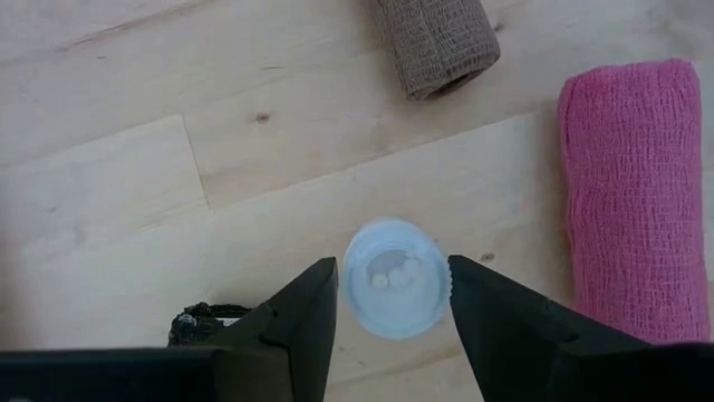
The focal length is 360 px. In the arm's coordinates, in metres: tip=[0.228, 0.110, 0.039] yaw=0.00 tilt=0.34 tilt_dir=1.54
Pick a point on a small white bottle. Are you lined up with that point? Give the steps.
Small white bottle: at (393, 277)
Going straight down, the gripper lands at: (393, 268)
Error right in the picture ≈ -0.001 m
Error up in the picture ≈ -0.002 m
Picture right, in the arm's axes = (cos(yaw), sin(yaw)) = (cos(0.00), sin(0.00)) = (1.000, 0.000)
Picture up, in the arm's axes = (-sin(yaw), cos(yaw)) = (0.000, 1.000)
Move = error right × picture right + error up × picture up = -0.001 × (1.000, 0.000) + (-0.002) × (0.000, 1.000) = (-0.001, -0.002) m
Goal = tip + move = (0.228, 0.110) + (-0.001, -0.002) = (0.227, 0.108) m
Distance to move = √((-0.001)² + (-0.002)²) = 0.002 m
Lined up (within 0.02 m)? 0.002 < 0.02, so yes
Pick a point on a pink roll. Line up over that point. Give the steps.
Pink roll: at (634, 191)
Going straight down, the gripper lands at: (393, 268)
Error right in the picture ≈ 0.085 m
Error up in the picture ≈ 0.023 m
Picture right, in the arm's axes = (cos(yaw), sin(yaw)) = (cos(0.00), sin(0.00)) = (1.000, 0.000)
Picture up, in the arm's axes = (-sin(yaw), cos(yaw)) = (0.000, 1.000)
Move = error right × picture right + error up × picture up = 0.085 × (1.000, 0.000) + 0.023 × (0.000, 1.000) = (0.085, 0.023) m
Goal = tip + move = (0.228, 0.110) + (0.085, 0.023) = (0.313, 0.133) m
Distance to move = √(0.085² + 0.023²) = 0.088 m
Already lined up (within 0.02 m)? 0.088 ≥ 0.02, so no
